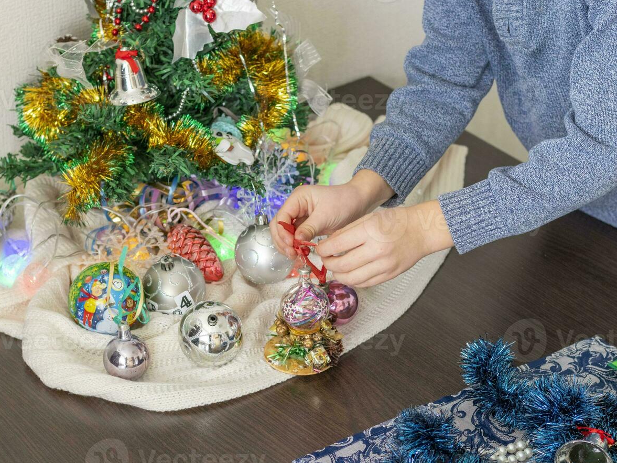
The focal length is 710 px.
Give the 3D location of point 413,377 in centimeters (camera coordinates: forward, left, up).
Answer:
(81, -12, -17)

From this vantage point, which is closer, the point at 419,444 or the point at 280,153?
the point at 419,444

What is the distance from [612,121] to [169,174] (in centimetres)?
54

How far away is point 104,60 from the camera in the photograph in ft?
3.04

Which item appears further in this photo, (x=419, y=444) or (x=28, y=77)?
(x=28, y=77)

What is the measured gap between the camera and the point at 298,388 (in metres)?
0.79

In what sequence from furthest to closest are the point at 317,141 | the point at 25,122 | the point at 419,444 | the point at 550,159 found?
the point at 317,141 > the point at 25,122 > the point at 550,159 > the point at 419,444

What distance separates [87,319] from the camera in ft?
2.75

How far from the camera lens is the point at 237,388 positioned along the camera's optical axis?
78 cm

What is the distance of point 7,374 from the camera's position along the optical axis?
2.62 ft

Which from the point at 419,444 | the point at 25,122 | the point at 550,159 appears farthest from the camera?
the point at 25,122

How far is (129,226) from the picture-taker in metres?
0.96

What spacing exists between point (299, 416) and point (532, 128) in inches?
22.3

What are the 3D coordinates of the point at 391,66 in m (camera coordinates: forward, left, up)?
(1.60, -0.18, 0.37)

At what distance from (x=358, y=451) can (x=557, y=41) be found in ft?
1.81

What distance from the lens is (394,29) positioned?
1.56m

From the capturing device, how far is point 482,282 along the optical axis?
0.97 metres

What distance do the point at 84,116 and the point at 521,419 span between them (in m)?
0.62

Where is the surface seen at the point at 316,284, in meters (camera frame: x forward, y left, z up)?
(0.87, -0.01, -0.06)

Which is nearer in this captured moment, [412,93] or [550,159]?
[550,159]

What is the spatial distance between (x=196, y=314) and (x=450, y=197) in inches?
12.3

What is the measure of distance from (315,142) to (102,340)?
0.54m

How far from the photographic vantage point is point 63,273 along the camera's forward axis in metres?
0.92
